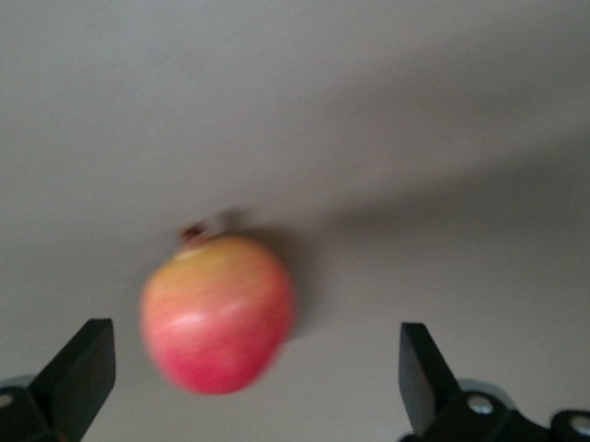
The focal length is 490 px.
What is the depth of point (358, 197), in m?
0.27
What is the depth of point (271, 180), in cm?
27.3
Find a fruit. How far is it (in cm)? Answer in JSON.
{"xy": [217, 311], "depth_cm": 22.0}
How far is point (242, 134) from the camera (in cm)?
26.9
